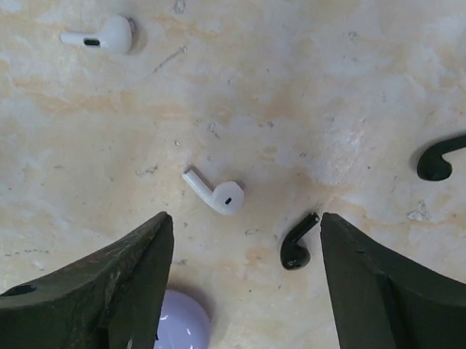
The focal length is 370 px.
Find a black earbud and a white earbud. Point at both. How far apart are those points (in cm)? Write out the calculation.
Black earbud: at (295, 257), depth ≈ 19.1 cm
White earbud: at (226, 198), depth ≈ 18.7 cm
Difference across the image ≈ 4.7 cm
Depth difference = 19.1 − 18.7 = 0.4 cm
Straight-line distance = √(difference across the image² + depth difference²) = √(4.7² + 0.4²) = 4.7 cm
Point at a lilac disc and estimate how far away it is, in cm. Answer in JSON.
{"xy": [184, 325], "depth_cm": 19.2}
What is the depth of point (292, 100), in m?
0.175
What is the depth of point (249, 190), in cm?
18.9
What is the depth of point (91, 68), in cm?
17.3
